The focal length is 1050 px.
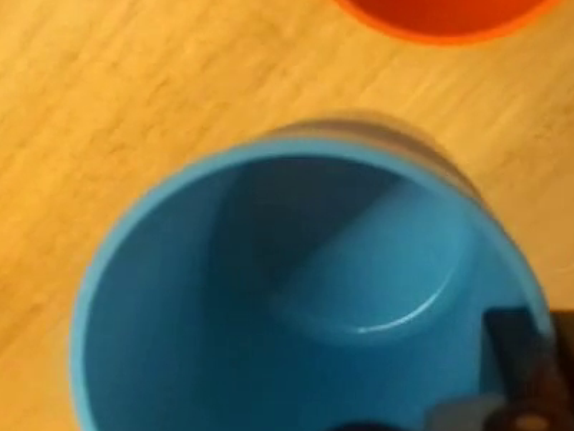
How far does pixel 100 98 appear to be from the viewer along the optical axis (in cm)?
37.9

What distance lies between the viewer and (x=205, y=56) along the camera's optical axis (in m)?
0.368

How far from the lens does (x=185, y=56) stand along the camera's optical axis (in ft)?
1.211

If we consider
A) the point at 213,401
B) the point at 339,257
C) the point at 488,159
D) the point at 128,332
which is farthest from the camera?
the point at 488,159

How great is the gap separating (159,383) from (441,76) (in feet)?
0.640

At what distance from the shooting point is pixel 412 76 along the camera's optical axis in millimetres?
358

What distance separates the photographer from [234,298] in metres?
0.235

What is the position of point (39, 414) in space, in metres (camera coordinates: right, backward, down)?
(-0.099, -0.427, 0.081)

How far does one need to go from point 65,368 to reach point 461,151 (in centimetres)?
17.8

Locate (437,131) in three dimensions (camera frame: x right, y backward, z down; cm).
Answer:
(5.2, -36.3, -2.9)

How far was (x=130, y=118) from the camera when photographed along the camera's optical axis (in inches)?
14.96

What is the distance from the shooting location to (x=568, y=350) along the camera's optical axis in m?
0.150

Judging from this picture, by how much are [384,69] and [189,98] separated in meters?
0.069

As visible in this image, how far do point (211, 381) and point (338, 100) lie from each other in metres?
0.172

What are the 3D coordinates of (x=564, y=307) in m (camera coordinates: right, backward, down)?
(0.101, -0.376, 0.033)

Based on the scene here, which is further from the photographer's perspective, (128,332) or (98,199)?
(98,199)

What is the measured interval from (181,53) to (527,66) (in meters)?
0.119

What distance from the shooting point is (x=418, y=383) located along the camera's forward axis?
22.0 centimetres

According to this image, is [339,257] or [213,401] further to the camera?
[339,257]

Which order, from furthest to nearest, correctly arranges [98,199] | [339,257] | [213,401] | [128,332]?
[98,199] → [339,257] → [213,401] → [128,332]

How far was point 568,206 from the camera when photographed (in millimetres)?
364
